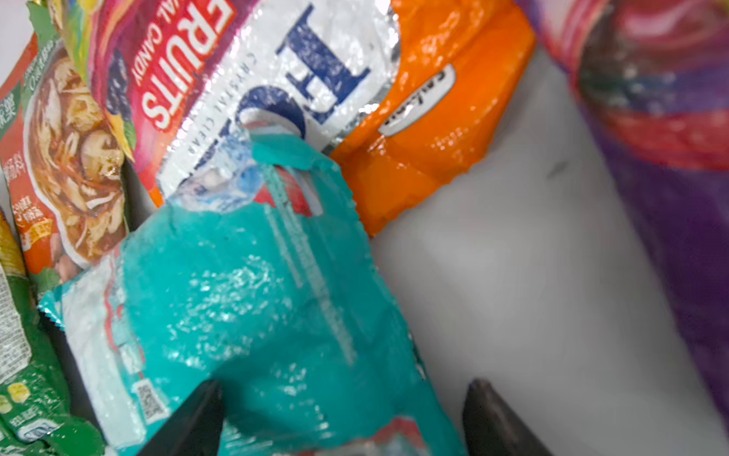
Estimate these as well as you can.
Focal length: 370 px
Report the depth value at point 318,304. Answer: 7.9 cm from the camera.
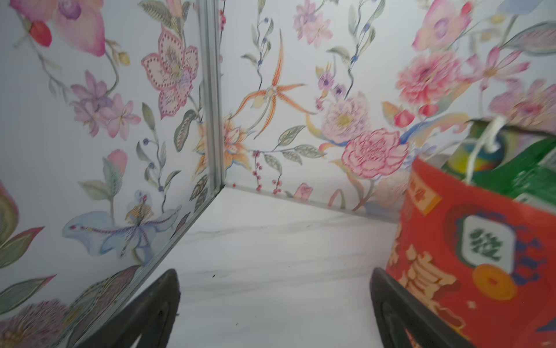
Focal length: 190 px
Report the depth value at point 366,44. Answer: 43.4 cm from the camera.
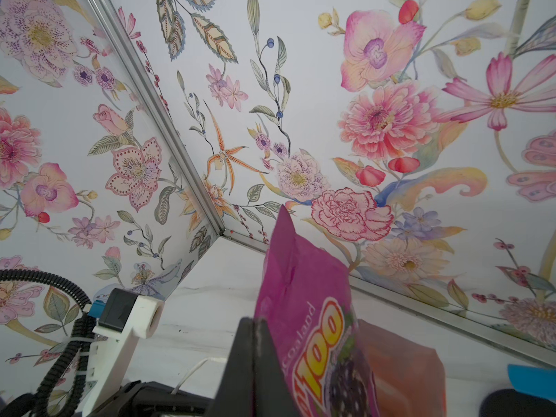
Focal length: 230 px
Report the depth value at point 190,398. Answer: 20.0 cm from the camera.
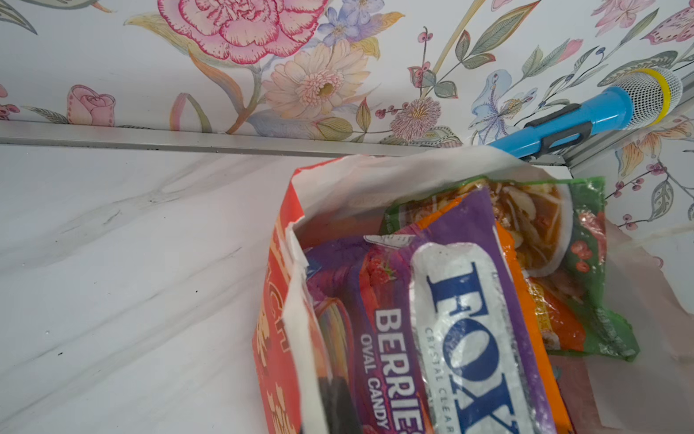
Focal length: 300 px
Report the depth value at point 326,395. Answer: 8.2 cm from the camera.
